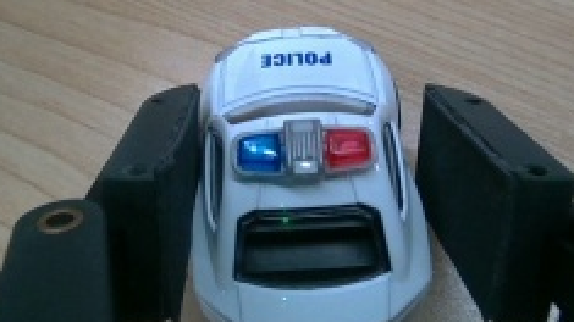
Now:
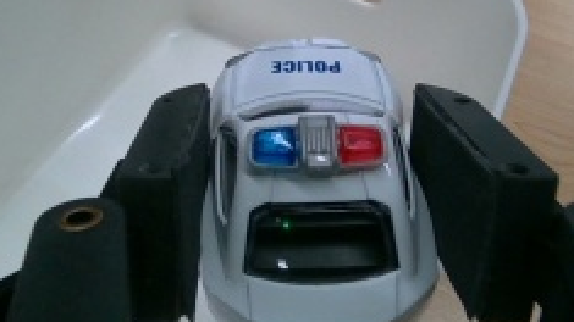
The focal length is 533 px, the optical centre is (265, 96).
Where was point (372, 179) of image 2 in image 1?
moved
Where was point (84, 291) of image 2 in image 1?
on the gripper
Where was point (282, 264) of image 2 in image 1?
moved
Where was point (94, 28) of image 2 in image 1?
out of view
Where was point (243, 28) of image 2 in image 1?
out of view
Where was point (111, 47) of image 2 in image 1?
out of view
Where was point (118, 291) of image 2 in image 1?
on the gripper
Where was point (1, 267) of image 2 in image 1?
out of view
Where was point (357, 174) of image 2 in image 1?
moved
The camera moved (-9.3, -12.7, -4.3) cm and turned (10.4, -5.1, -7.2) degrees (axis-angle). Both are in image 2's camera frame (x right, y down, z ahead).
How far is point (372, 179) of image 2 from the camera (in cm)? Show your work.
In image 1: it moved, so can't triangulate
Estimated depth ≈ 8.5 cm
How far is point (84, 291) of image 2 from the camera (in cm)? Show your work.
In image 1: it moves with the camera, so can't triangulate
Estimated depth ≈ 5.5 cm
